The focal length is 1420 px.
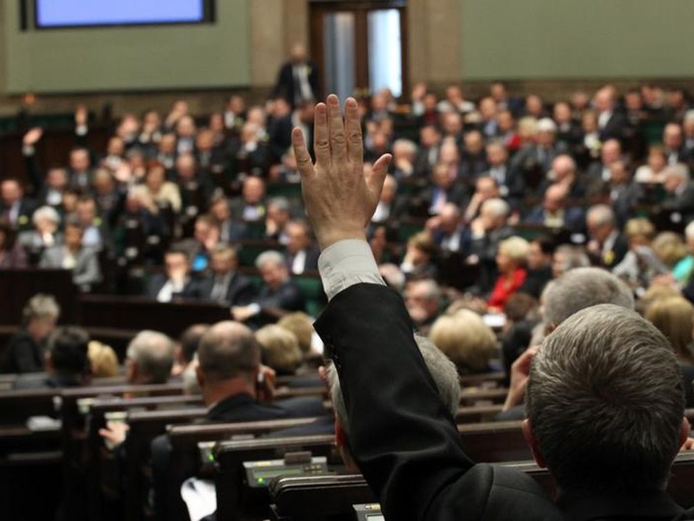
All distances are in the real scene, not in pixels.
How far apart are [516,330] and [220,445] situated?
220cm

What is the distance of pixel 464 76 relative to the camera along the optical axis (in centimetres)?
2039

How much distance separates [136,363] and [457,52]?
1435cm

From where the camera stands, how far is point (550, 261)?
1066cm

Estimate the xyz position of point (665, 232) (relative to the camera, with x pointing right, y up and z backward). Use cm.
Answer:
(252, 23, -1124)

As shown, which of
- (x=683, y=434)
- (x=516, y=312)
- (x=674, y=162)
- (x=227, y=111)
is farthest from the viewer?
(x=227, y=111)

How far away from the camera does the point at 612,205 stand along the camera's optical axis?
13.0 m

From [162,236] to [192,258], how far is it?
174 cm

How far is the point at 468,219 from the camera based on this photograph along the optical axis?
13.5 meters

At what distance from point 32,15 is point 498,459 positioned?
17.5 m

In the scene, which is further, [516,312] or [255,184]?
[255,184]

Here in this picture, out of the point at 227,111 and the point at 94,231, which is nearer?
the point at 94,231

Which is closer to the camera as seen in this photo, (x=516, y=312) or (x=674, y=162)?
(x=516, y=312)

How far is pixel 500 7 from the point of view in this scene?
20.4 meters

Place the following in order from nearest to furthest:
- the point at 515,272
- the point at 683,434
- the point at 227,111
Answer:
the point at 683,434, the point at 515,272, the point at 227,111

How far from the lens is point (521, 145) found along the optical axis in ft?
53.5

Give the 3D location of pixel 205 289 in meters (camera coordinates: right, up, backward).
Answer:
(-1.22, -0.25, -12.22)

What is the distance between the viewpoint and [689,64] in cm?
1999

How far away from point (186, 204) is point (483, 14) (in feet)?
21.1

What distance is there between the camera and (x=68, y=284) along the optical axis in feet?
42.1

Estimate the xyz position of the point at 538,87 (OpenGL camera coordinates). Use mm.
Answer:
(2747, 2477, -20325)

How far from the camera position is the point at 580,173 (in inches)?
576

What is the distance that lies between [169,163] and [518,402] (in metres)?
13.3
